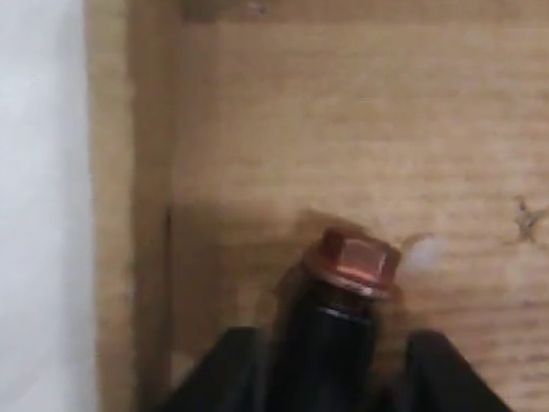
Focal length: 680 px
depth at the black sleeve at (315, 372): 11.6 centimetres
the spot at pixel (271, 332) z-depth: 12.8 centimetres
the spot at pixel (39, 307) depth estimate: 12.2 centimetres
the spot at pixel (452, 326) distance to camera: 13.1 centimetres
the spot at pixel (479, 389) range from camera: 9.3 centimetres
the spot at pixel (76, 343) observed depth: 12.7 centimetres
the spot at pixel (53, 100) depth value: 12.1 centimetres
